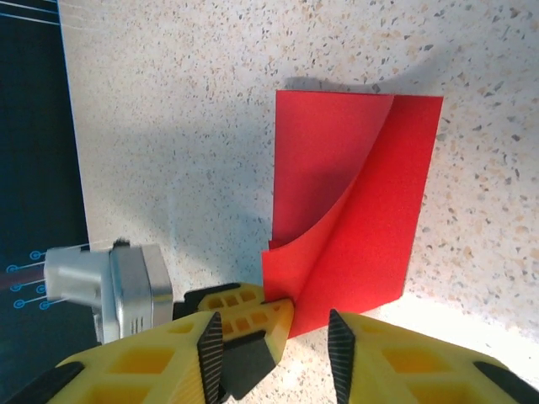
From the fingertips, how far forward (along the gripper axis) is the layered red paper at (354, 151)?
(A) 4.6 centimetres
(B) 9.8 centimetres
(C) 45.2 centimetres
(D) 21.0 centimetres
B

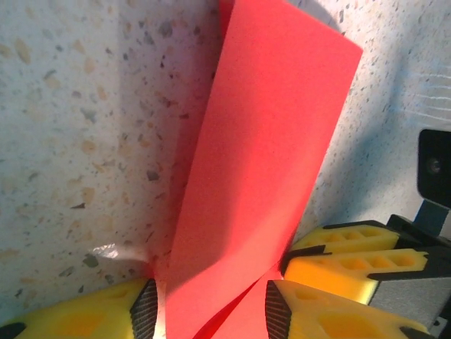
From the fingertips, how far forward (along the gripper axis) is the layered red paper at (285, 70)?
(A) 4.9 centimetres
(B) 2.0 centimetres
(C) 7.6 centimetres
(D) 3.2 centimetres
A

